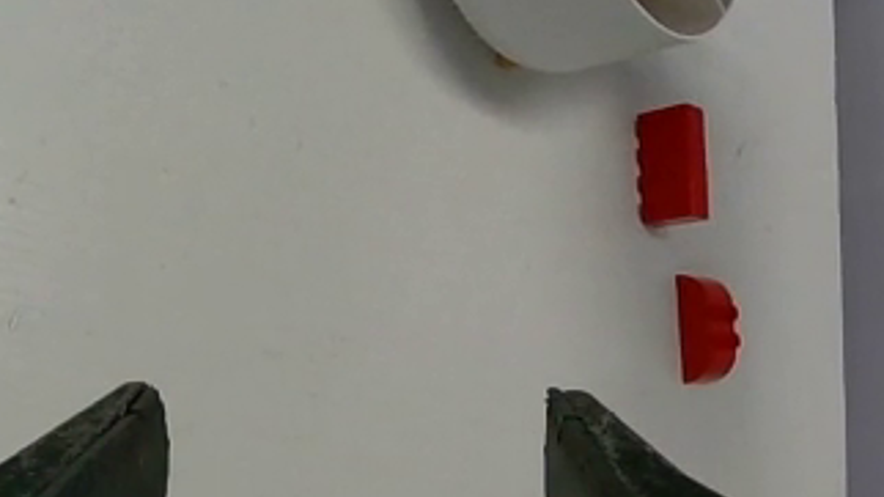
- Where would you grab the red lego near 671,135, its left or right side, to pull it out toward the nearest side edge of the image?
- right
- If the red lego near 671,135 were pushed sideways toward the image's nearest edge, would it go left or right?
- right
